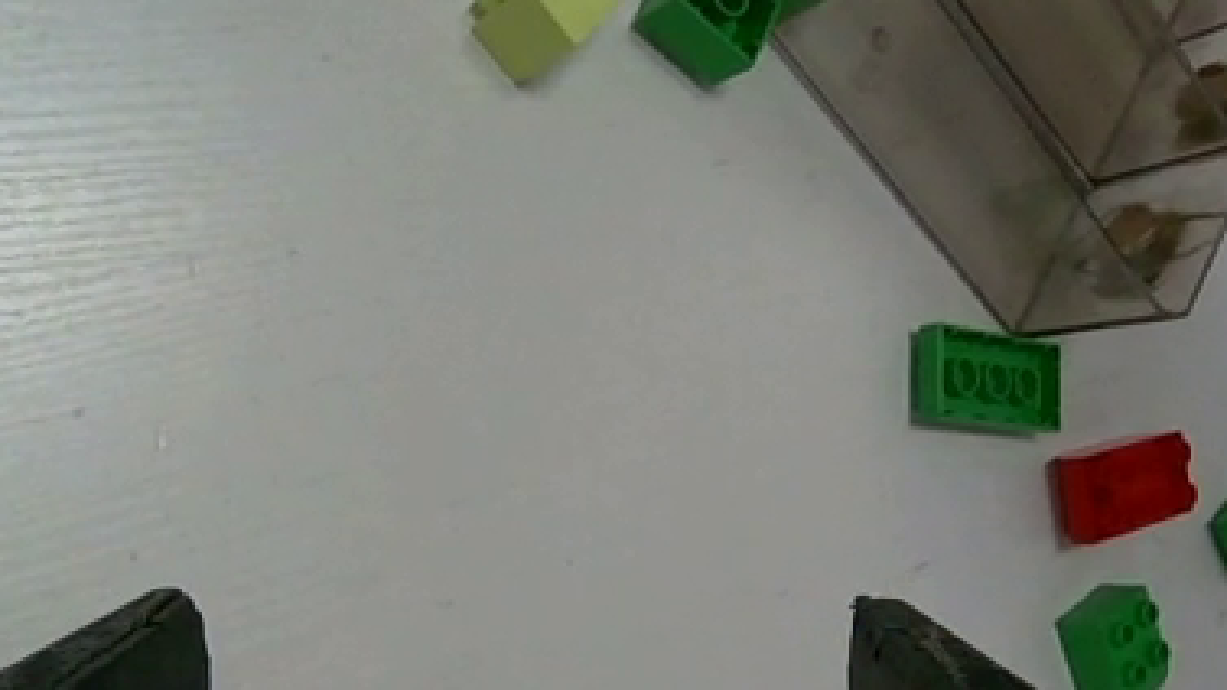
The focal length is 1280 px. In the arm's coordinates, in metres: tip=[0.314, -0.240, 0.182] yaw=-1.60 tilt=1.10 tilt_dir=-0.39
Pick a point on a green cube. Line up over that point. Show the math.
Green cube: at (1108, 633)
Where the gripper would land: (124, 620)
Offset right in the image ≈ 0.335 m
Offset up in the image ≈ -0.005 m
Image right, in the arm's axes = (cos(yaw), sin(yaw)) = (cos(-1.60), sin(-1.60)) = (-0.029, -1.000)
Image up, in the arm's axes = (-sin(yaw), cos(yaw)) = (1.000, -0.029)
Move = offset right × image right + offset up × image up = 0.335 × (-0.029, -1.000) + (-0.005) × (1.000, -0.029) = (-0.015, -0.335) m
New position = tip + move = (0.314, -0.240) + (-0.015, -0.335) = (0.299, -0.575) m
Distance to move = √((-0.015)² + (-0.335)²) = 0.335 m
Lined up to begin with (within 0.02 m)? 0.335 ≥ 0.02, so no
